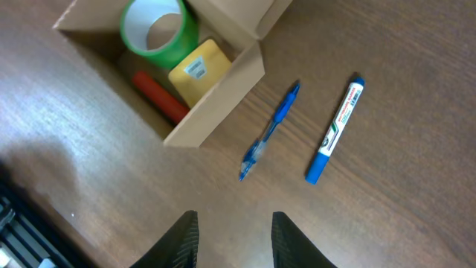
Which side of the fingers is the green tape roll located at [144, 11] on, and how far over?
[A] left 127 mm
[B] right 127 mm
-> A
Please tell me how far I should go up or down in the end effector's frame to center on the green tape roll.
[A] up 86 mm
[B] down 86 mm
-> A
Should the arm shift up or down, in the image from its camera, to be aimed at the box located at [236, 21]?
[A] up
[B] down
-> A
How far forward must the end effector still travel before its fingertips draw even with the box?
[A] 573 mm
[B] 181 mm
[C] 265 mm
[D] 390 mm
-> B
